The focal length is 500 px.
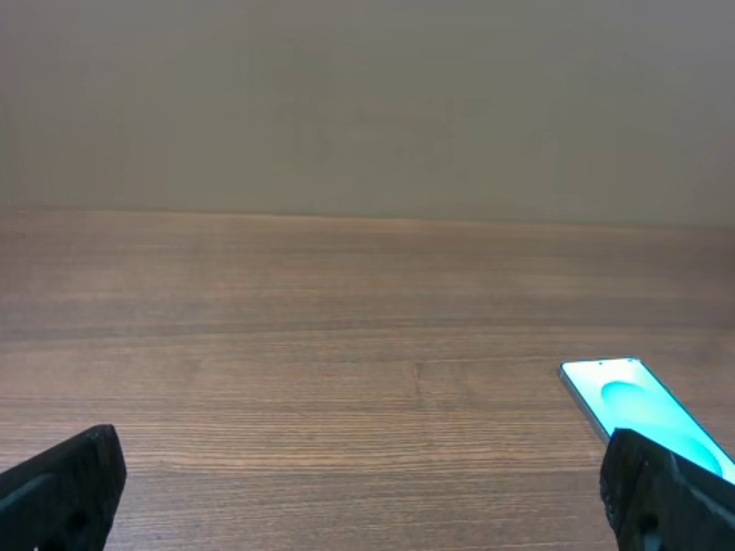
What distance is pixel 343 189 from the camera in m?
0.615

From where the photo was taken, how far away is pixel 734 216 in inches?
26.38

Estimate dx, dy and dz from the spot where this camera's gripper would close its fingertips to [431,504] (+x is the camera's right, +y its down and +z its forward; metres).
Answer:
(0.036, 0.095, 0.184)

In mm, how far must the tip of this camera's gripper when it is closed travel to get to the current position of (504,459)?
244

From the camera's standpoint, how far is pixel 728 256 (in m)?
0.595

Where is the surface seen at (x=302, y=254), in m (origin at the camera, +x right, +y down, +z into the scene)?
(-0.069, -0.022, 0.532)

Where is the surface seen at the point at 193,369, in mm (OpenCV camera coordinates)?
(-128, 70, 367)

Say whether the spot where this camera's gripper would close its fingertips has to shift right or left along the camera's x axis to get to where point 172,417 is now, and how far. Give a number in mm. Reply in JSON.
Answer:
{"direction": "left", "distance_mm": 128}

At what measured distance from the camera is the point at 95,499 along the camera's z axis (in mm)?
85

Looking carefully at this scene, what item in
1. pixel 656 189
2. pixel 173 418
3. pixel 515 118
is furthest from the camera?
pixel 656 189

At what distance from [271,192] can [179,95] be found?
14.6 centimetres

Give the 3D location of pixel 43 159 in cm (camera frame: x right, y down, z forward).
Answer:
(-37.4, -13.3, 57.2)

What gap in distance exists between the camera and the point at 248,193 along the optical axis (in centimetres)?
60.9

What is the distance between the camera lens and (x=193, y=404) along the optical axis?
1.102 feet

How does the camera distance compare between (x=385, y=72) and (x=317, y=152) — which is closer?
(x=385, y=72)

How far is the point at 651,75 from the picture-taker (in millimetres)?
568

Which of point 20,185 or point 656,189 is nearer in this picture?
point 20,185

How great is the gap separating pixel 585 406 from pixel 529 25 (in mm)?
408

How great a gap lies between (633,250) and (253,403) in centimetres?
48.5

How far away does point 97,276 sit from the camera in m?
0.471

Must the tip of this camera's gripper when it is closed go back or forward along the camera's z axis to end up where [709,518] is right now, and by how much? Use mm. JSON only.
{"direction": "back", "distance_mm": 28}

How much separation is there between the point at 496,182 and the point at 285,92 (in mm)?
277

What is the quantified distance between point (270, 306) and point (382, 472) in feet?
0.645

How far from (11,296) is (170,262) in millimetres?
136

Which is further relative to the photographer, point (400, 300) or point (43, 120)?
point (43, 120)

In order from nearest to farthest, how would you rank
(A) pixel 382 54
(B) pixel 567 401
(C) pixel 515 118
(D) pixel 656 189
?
(B) pixel 567 401 < (A) pixel 382 54 < (C) pixel 515 118 < (D) pixel 656 189

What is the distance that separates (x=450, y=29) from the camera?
1.741ft
